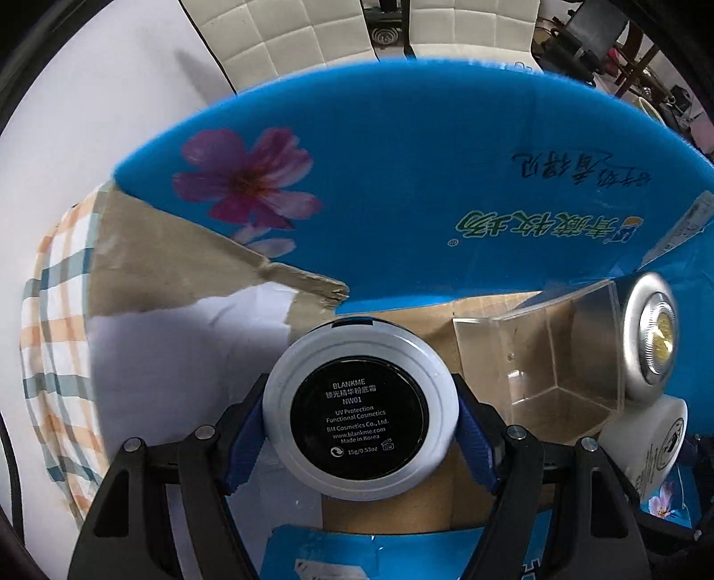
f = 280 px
Check the photo: how much farther is the point at (371, 292) than the black-faced compact at (360, 417)? Answer in a sentence. Answer: The gap is 60 mm.
Check the photo: how much farther is the point at (392, 515) than the point at (267, 382)? Answer in a sentence. Answer: The gap is 45 mm.
How far does the point at (299, 374) lie from the point of view of this shot? Tell me briefly. Answer: Close to 91 mm.
Need depth of the point at (423, 183) from the camera. Answer in a sentence. Answer: It's about 80 mm away.
I'd like the distance from the camera to the point at (334, 204). Tell me briefly. Answer: Looks like 88 mm.
How far is the point at (456, 215) from where the picture was taken? Tell me briefly. Answer: Somewhere near 93 mm.
